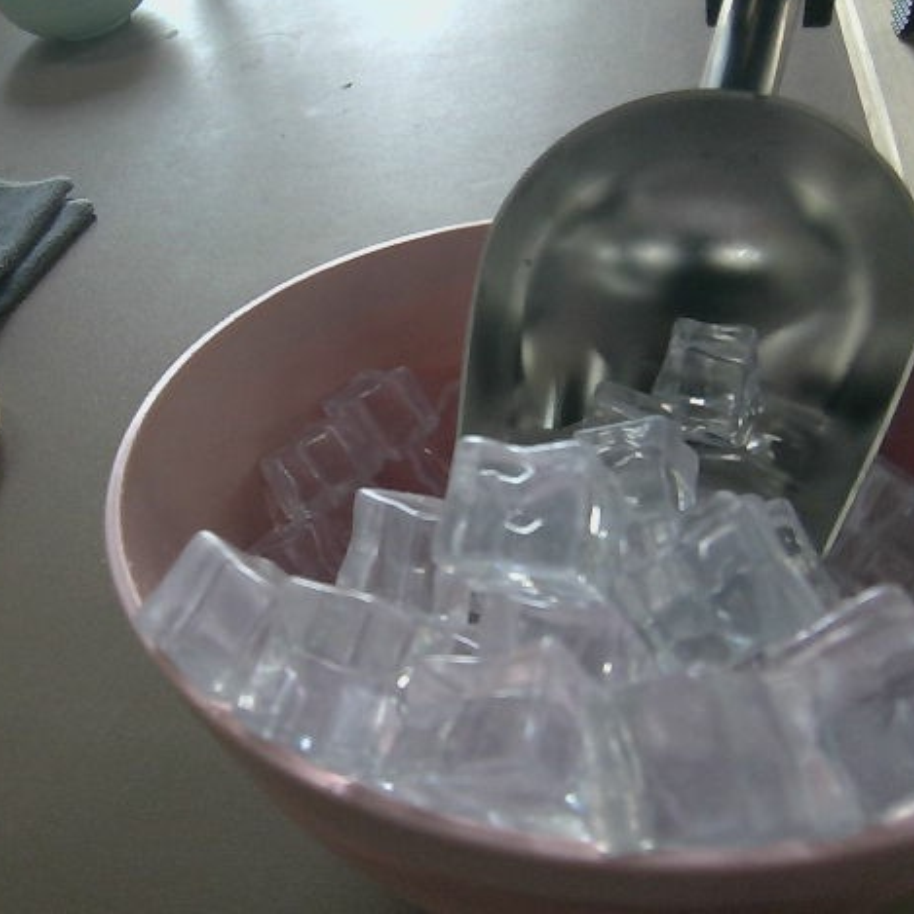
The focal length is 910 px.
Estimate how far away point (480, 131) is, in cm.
47.5
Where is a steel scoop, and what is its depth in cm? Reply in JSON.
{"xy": [714, 203], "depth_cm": 21.8}
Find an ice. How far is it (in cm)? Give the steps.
Pixel: (203, 616)
Edges: (177, 665), (243, 554)
Size in the image = sqrt((243 - 177)^2 + (665 - 554)^2) = 129 px
Real size ≈ 2.6 cm
Distance = focal length * real size / size in the image = 910 * 2.6 / 129 = 18.3 cm
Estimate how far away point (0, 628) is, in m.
0.312
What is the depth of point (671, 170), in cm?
21.8
